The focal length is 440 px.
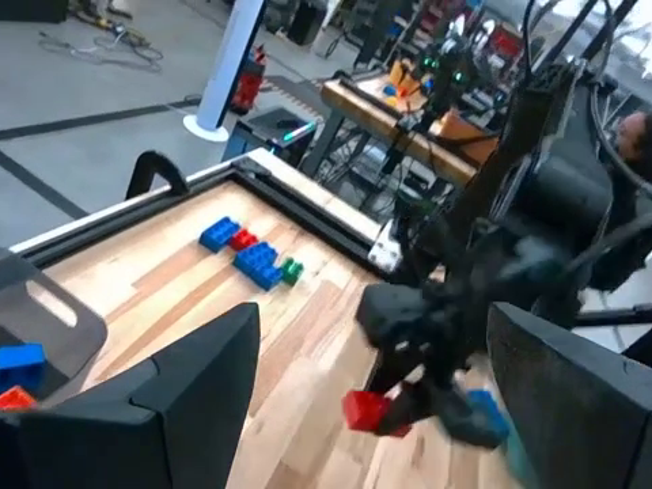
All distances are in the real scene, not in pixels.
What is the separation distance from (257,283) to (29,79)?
249.1cm

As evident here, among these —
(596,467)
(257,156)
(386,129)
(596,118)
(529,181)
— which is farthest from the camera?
(386,129)

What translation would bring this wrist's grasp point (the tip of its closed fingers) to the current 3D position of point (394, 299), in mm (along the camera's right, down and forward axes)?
(41, 23, 237)

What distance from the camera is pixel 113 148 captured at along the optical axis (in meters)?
2.241

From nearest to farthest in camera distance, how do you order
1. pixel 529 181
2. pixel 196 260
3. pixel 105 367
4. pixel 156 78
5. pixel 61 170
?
pixel 529 181 < pixel 105 367 < pixel 196 260 < pixel 61 170 < pixel 156 78

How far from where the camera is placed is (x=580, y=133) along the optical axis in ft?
1.107

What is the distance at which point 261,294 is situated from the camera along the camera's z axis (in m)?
0.598

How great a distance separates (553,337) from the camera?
0.084 meters

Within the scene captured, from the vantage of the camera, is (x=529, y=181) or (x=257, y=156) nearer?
(x=529, y=181)

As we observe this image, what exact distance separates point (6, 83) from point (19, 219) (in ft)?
3.526

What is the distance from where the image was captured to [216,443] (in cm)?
7.8

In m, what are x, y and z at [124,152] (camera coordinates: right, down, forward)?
(-1.020, -0.465, 2.253)

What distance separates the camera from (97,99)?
2534 mm

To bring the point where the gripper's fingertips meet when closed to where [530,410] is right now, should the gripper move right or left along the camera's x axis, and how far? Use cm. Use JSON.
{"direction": "right", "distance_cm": 2.8}

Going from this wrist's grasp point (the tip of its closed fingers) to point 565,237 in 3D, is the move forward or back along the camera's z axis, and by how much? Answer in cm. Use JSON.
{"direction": "forward", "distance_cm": 18.6}

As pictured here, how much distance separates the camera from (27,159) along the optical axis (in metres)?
1.899

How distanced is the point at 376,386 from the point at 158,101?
2.900 meters

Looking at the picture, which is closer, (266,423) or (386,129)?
(266,423)

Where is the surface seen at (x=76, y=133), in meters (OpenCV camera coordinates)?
(-1.229, -0.547, 2.197)

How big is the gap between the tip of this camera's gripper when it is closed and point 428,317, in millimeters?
233

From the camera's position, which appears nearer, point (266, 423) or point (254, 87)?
point (266, 423)

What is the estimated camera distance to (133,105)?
8.748 ft

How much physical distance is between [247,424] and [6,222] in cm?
159.6

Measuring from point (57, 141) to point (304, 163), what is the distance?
116.4 cm

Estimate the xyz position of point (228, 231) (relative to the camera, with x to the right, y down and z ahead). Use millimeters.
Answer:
(-140, -19, 640)

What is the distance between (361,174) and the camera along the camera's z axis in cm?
266.4

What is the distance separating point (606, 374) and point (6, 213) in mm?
1976
